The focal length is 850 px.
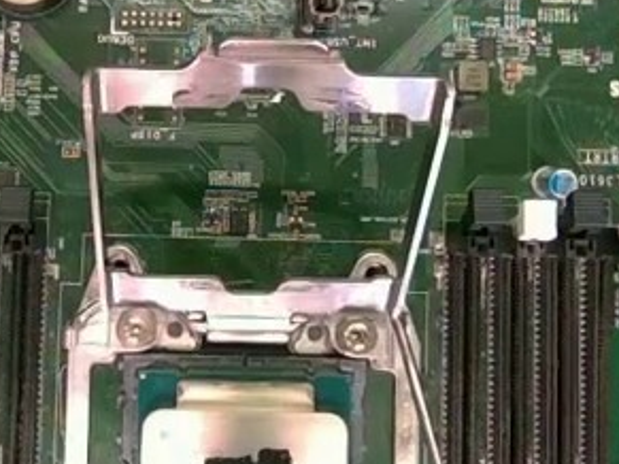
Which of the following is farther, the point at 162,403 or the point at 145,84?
the point at 162,403

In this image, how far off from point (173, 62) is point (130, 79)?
2.01 inches

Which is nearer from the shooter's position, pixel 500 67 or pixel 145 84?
pixel 145 84

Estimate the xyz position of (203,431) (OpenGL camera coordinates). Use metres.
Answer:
(-0.022, -0.041, -0.177)

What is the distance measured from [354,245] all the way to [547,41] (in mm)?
64

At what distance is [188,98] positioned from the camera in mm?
138

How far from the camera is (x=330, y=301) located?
0.599 feet

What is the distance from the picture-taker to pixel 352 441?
0.608 ft

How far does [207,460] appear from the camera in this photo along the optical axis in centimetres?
16.0

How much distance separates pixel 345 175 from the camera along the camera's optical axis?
18.8cm

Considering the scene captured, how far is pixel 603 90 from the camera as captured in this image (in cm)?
19.6

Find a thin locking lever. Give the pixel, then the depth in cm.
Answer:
(426, 422), 18.9 cm

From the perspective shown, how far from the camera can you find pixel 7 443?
177mm

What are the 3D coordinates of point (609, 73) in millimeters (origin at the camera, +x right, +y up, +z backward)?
(67, 36, -196)

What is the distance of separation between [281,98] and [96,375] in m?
0.072

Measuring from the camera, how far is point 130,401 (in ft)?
0.587

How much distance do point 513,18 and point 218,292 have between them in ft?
0.296

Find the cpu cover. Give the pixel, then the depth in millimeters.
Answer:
(260, 79), 134 millimeters
